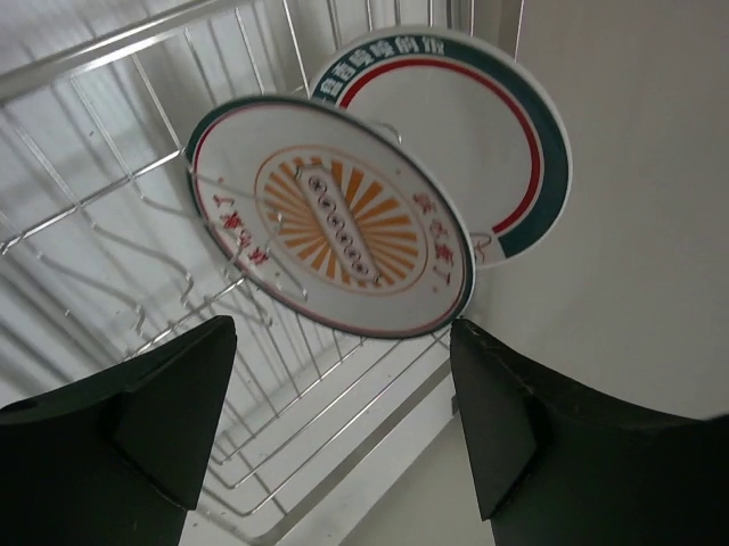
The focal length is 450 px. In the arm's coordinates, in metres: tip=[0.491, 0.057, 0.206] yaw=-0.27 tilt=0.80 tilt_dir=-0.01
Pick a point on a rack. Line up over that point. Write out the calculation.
Rack: pixel (112, 267)
Going straight down, the gripper lands at: (117, 157)
Gap right in the image ~ -0.025 m
Gap up in the image ~ -0.069 m
Image right, in the arm's axes = (cos(yaw), sin(yaw)) = (cos(-0.27), sin(-0.27)) = (0.964, -0.267)
Image up, in the arm's axes = (-sin(yaw), cos(yaw)) = (0.267, 0.964)
Move = gap right * image right + gap up * image up = -0.025 * (0.964, -0.267) + (-0.069) * (0.267, 0.964) = (-0.043, -0.060) m
Goal = tip + move = (0.491, 0.057) + (-0.043, -0.060) = (0.448, -0.003) m
Distance to move = sqrt((-0.043)**2 + (-0.060)**2) = 0.074 m
Lined up already (within 0.02 m)? 0.074 >= 0.02, so no
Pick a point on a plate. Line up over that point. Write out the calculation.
Plate: pixel (469, 113)
Going straight down, the gripper lands at: (117, 157)
Gap right in the image ~ 0.167 m
Gap up in the image ~ 0.012 m
Image right, in the arm's axes = (cos(yaw), sin(yaw)) = (cos(-0.27), sin(-0.27)) = (0.964, -0.267)
Image up, in the arm's axes = (-sin(yaw), cos(yaw)) = (0.267, 0.964)
Move = gap right * image right + gap up * image up = 0.167 * (0.964, -0.267) + 0.012 * (0.267, 0.964) = (0.164, -0.033) m
Goal = tip + move = (0.491, 0.057) + (0.164, -0.033) = (0.655, 0.024) m
Distance to move = sqrt(0.164**2 + (-0.033)**2) = 0.167 m
Lined up already (within 0.02 m)? 0.167 >= 0.02, so no
